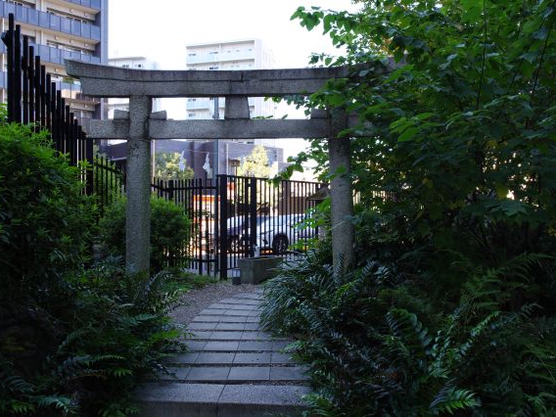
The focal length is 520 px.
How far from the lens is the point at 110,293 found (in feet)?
17.5

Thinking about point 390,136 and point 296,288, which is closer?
point 390,136

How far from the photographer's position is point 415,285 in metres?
5.74

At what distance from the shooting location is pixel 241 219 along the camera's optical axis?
12.9 metres

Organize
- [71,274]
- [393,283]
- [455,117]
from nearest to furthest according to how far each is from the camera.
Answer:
[455,117], [71,274], [393,283]

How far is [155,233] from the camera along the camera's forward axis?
410 inches

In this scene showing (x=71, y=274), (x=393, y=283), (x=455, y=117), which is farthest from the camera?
(x=393, y=283)

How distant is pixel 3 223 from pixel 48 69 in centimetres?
3412

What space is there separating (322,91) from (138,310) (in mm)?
2946

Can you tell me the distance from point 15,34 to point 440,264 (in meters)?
4.92

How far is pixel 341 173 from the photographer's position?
6012 millimetres

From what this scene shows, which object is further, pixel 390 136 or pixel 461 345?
pixel 390 136

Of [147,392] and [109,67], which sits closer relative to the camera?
[147,392]

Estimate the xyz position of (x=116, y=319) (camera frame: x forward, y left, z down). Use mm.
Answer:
(4699, 1454, 1003)

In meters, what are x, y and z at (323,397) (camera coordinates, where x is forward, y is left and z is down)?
(3.91, -0.34, 1.42)

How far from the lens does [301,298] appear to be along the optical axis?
20.1 feet

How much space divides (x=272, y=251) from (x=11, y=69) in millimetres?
9075

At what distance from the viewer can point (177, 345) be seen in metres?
5.65

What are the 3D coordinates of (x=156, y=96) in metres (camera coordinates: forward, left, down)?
(6.75, 1.58, -1.45)

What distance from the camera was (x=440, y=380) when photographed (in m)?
3.72

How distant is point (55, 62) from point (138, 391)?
1340 inches

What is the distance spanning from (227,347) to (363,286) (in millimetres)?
1687

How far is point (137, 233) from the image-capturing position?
6.81 meters
